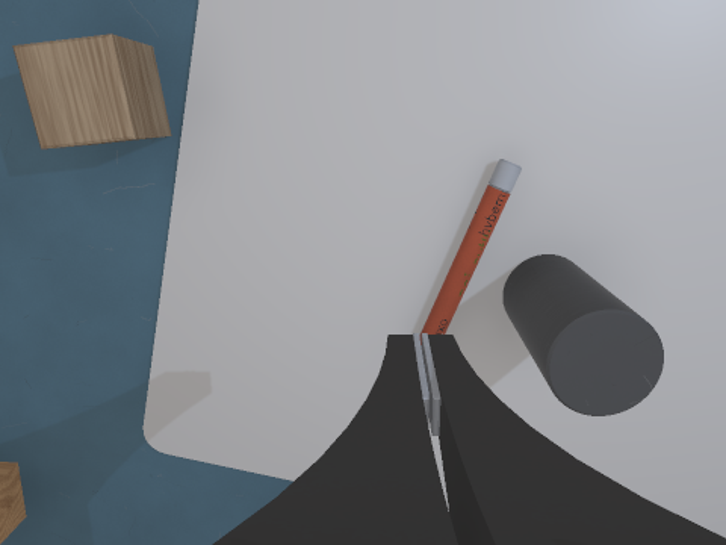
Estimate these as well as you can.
(1) depth of the cube near column 93, row 91
Solution: 212mm
(2) Judge whether the spot at column 135, row 305 lies more than 600mm away from the camera. Yes or no?
Solution: No
(3) hey which is further back, the cylinder near column 583, row 336 or the marker near column 472, row 247
Solution: The marker
(4) Need depth of the spot at column 648, row 256 from the camera.
Solution: 254mm
